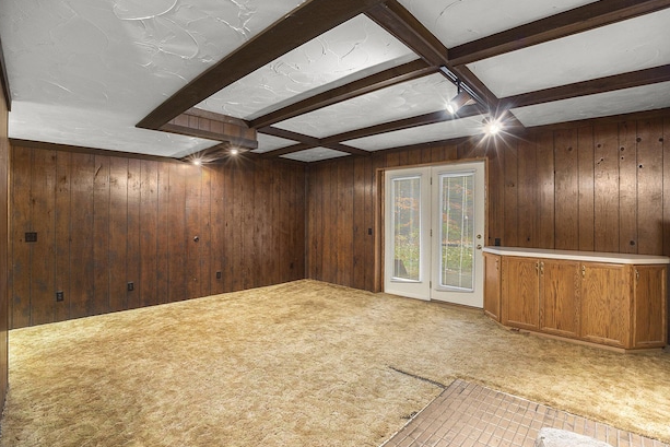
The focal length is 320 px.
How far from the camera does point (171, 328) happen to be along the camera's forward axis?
151 inches

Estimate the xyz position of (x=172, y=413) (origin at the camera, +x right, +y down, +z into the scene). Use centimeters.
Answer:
(-108, 127, 216)

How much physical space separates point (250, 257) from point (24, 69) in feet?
13.7

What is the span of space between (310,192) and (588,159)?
14.9ft

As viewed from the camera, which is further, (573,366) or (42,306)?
(42,306)

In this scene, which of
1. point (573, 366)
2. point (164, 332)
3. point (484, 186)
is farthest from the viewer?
point (484, 186)

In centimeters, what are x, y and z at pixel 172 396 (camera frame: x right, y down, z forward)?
(-119, 126, 237)

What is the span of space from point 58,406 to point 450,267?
444 centimetres

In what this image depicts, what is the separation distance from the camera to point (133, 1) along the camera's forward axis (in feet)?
4.90

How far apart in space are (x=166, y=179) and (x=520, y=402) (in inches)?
204

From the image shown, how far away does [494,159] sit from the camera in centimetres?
435

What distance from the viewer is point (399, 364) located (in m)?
2.86

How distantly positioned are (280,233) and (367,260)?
1.84 meters

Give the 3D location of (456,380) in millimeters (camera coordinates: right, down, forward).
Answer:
(968, 1256, 2571)

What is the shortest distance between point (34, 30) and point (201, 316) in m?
3.43

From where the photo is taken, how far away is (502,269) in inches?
150

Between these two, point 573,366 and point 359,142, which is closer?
point 573,366

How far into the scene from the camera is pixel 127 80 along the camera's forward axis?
7.62 ft

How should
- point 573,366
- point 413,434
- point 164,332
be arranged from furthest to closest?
point 164,332, point 573,366, point 413,434

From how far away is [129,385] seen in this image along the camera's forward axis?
252 centimetres

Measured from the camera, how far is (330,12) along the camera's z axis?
148 cm

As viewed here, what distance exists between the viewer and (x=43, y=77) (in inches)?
88.5

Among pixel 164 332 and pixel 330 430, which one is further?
pixel 164 332
